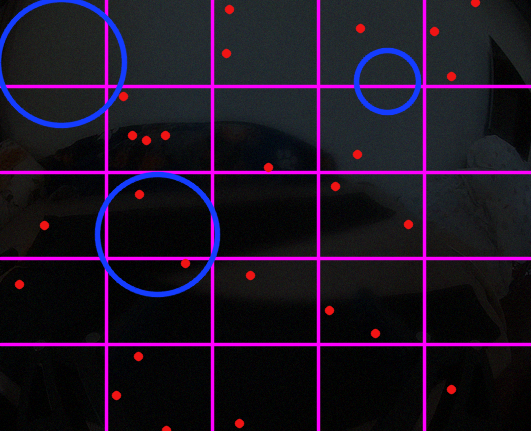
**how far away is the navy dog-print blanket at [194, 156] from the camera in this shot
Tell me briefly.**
498 millimetres or so.

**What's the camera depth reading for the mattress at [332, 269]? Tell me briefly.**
316 millimetres.

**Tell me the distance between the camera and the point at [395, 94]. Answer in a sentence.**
It's about 622 millimetres away.

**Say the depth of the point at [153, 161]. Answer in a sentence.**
Its depth is about 489 millimetres.

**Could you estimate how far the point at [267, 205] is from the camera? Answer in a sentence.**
The camera is 470 millimetres from the point at [267, 205].

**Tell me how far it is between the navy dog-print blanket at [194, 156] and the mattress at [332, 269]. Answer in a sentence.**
The distance is about 392 millimetres.

